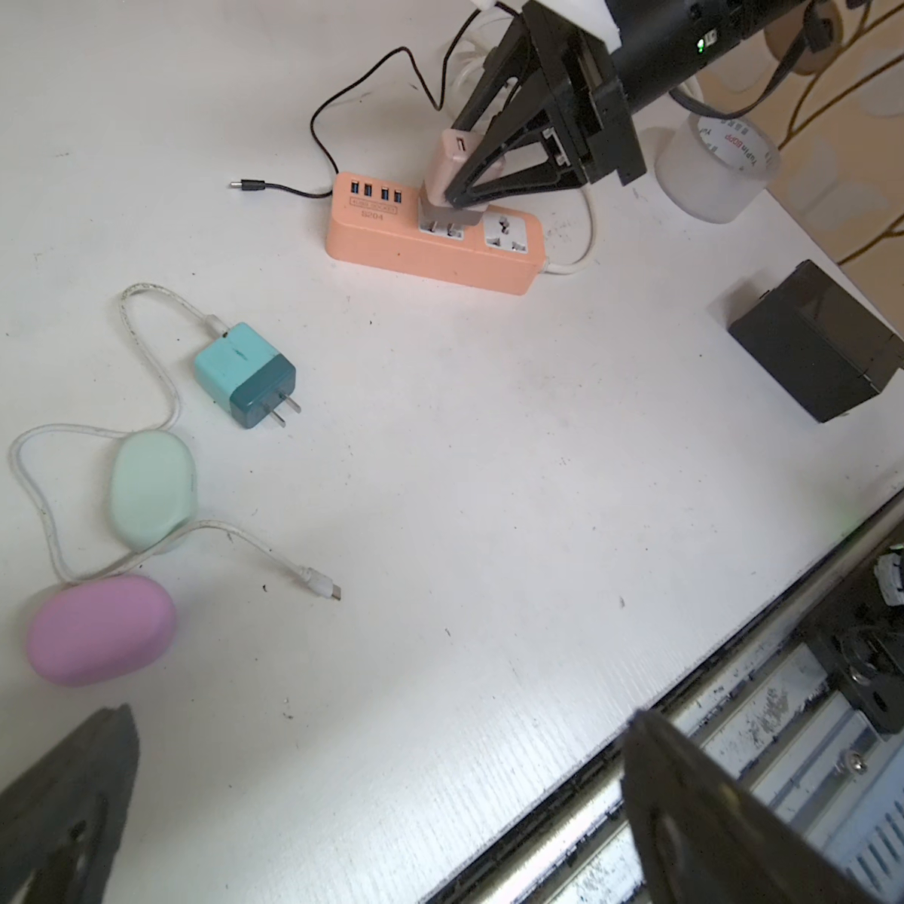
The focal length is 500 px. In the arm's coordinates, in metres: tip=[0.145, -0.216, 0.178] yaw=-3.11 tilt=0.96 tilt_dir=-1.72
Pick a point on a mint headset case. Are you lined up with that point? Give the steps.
Mint headset case: at (152, 502)
Spot straight below the gripper: (289, 730)
Error right in the image: about -0.075 m
Error up in the image: about 0.094 m
Image right, in the arm's axes = (cos(yaw), sin(yaw)) = (cos(-3.11), sin(-3.11)) = (-1.000, -0.032)
Image up, in the arm's axes = (-sin(yaw), cos(yaw)) = (0.032, -1.000)
Move = error right * image right + error up * image up = -0.075 * (-1.000, -0.032) + 0.094 * (0.032, -1.000) = (0.078, -0.092) m
New position = tip + move = (0.145, -0.216) + (0.078, -0.092) = (0.223, -0.308) m
Length of the move = sqrt(0.078^2 + (-0.092)^2) = 0.121 m
Lined up (within 0.02 m)? 0.121 >= 0.02, so no
